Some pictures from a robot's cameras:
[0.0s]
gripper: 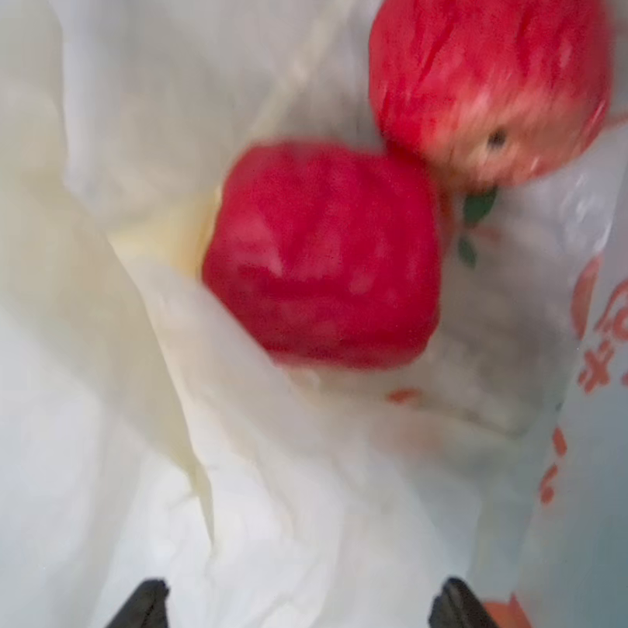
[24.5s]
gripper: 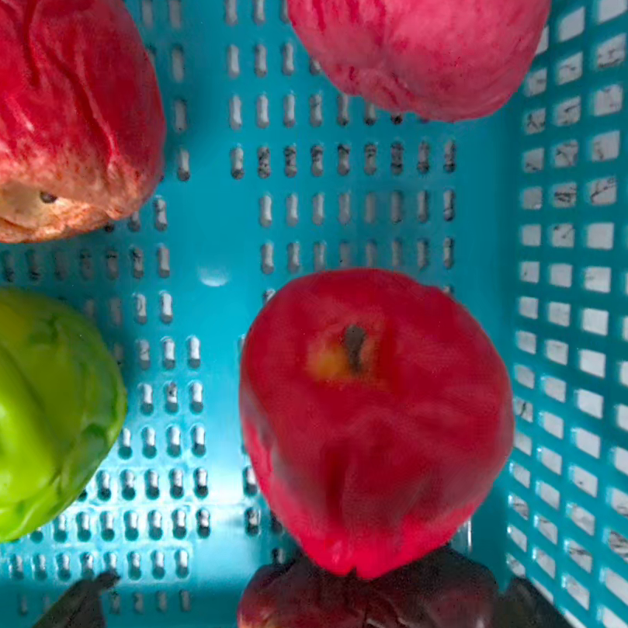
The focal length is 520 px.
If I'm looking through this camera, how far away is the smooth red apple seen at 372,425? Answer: 4.6 in
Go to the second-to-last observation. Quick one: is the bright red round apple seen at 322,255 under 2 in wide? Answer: no
